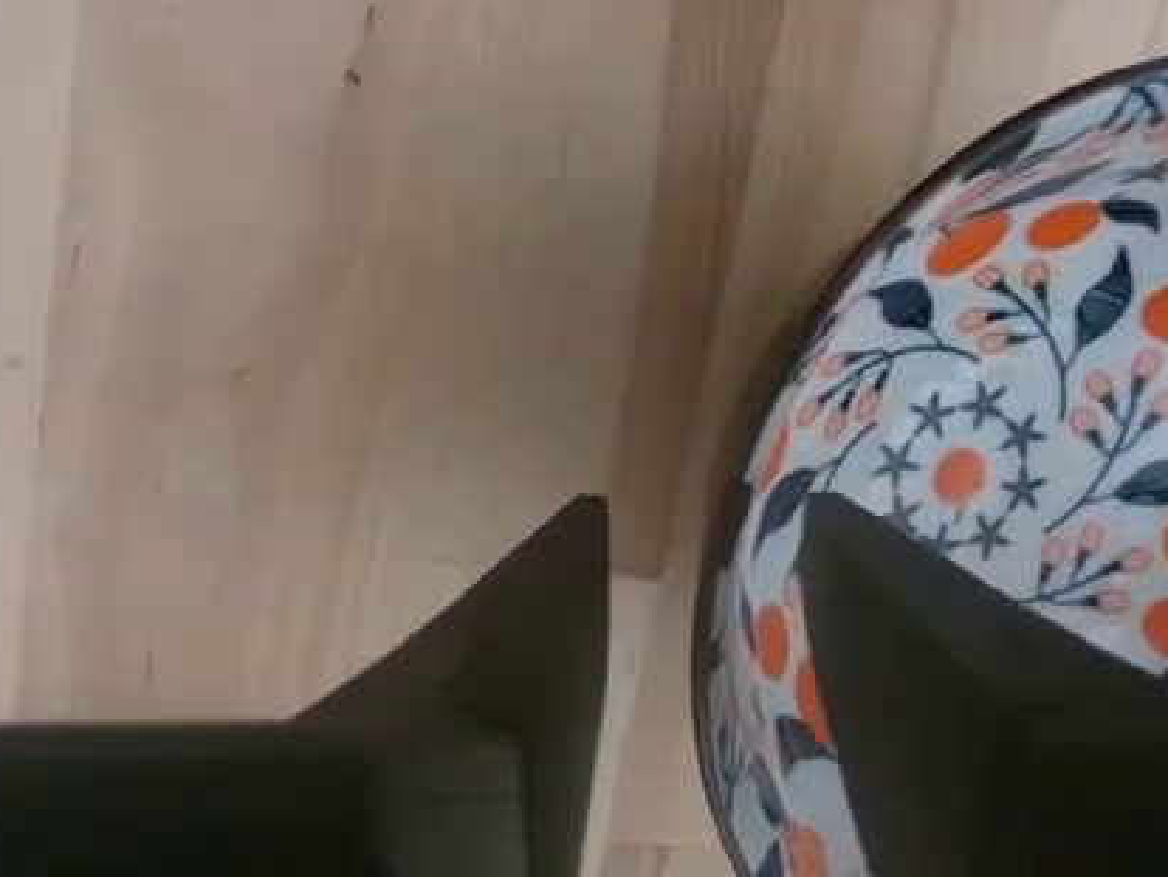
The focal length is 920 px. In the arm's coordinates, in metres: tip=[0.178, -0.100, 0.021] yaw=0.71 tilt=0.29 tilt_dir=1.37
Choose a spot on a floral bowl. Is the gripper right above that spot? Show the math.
Floral bowl: pixel (1163, 382)
Where the gripper would land: (640, 455)
Offset right in the picture: about 0.080 m
Offset up in the picture: about 0.012 m
Picture right, in the arm's axes = (cos(yaw), sin(yaw)) = (cos(0.71), sin(0.71)) = (0.758, 0.652)
Picture up, in the arm's axes = (-sin(yaw), cos(yaw)) = (-0.652, 0.758)
Move = offset right * picture right + offset up * picture up = 0.080 * (0.758, 0.652) + 0.012 * (-0.652, 0.758) = (0.053, 0.061) m
New position = tip + move = (0.178, -0.100) + (0.053, 0.061) = (0.231, -0.039) m
Distance to move = sqrt(0.053^2 + 0.061^2) = 0.081 m
Lined up (within 0.02 m)? 0.081 >= 0.02, so no
